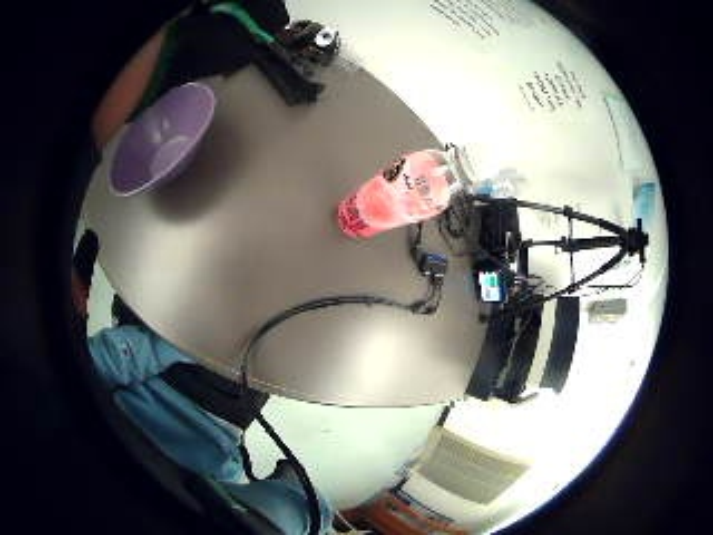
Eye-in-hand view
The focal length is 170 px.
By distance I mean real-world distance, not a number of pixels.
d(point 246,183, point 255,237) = 3.0 inches
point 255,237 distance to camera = 7.0 inches
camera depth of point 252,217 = 7.2 inches
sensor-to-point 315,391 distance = 8.0 inches
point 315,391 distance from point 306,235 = 9.1 inches
